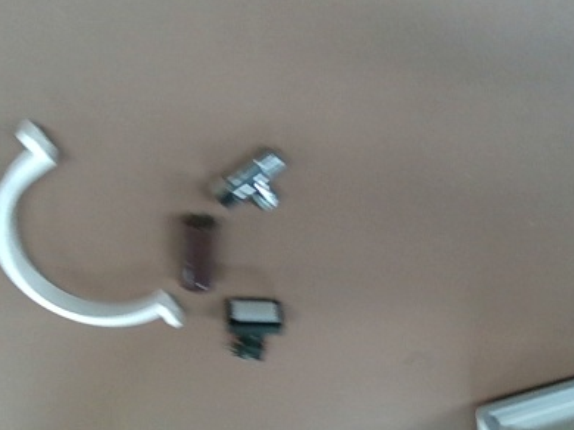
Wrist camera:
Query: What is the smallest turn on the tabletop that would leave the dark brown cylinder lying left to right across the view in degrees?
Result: 85 degrees.
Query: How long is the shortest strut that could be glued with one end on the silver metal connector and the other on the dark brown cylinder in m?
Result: 0.02 m.
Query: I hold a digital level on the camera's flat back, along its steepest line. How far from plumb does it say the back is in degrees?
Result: 64 degrees.
